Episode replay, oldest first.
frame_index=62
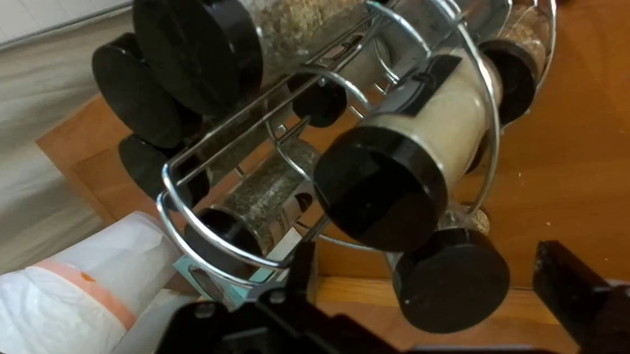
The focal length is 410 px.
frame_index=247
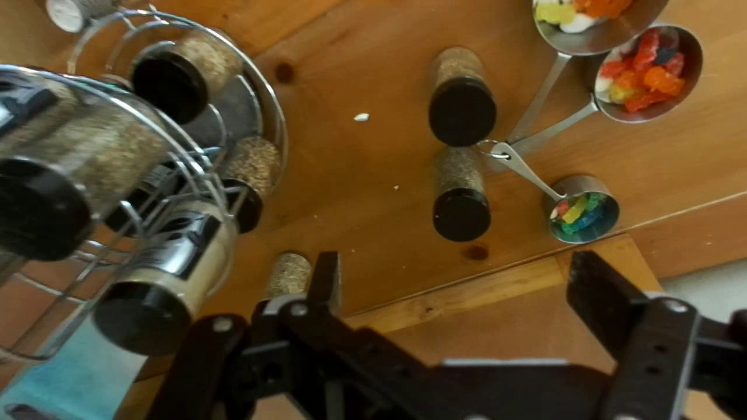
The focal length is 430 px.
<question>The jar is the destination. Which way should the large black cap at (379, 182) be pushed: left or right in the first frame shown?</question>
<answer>left</answer>
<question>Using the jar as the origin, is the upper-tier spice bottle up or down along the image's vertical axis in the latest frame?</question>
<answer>up</answer>
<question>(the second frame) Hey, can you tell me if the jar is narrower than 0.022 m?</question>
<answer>no</answer>
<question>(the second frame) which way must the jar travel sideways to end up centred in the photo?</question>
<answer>right</answer>
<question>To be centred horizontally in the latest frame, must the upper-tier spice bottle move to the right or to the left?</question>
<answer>right</answer>
